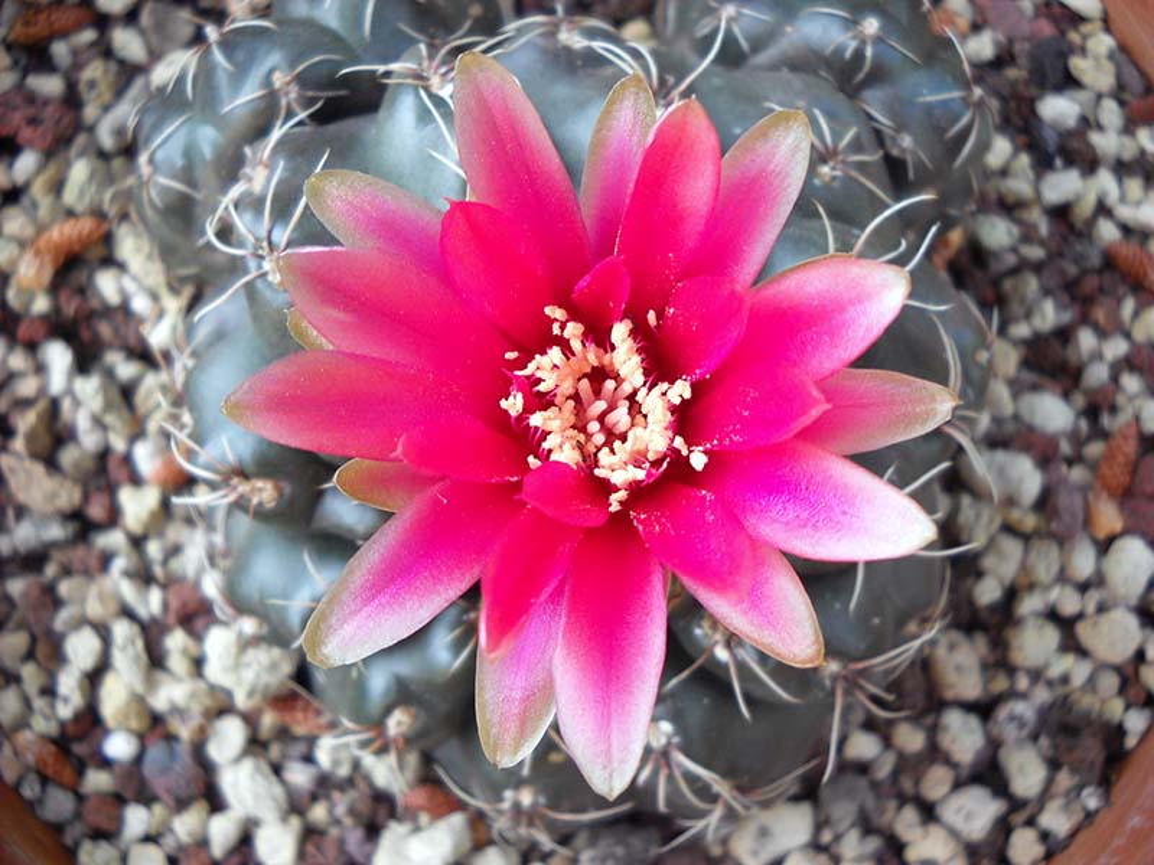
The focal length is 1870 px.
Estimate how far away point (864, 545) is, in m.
0.114
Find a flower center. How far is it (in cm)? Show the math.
Position in the image: (600, 407)
Endpoints: (511, 353), (700, 467)
Size in the image = sqrt((700 - 511)^2 + (467 - 353)^2) = 221 px
Physical size ≈ 1.5 cm
Distance = focal length * physical size / size in the image = 1870 * 1.5 / 221 = 12.7 cm
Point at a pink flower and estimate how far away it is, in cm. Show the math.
Position in the image: (589, 407)
Endpoints: (491, 61), (629, 782)
Size in the image = sqrt((629 - 491)^2 + (782 - 61)^2) = 734 px
Physical size ≈ 4.7 cm
Distance = focal length * physical size / size in the image = 1870 * 4.7 / 734 = 12.0 cm
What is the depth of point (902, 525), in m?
0.113
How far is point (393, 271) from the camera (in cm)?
11.9
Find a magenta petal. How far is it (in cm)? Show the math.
Position in the image: (610, 656)
Endpoints: (602, 795), (616, 521)
Size in the image = sqrt((616 - 602)^2 + (795 - 521)^2) = 274 px
Physical size ≈ 1.7 cm
Distance = focal length * physical size / size in the image = 1870 * 1.7 / 274 = 11.6 cm
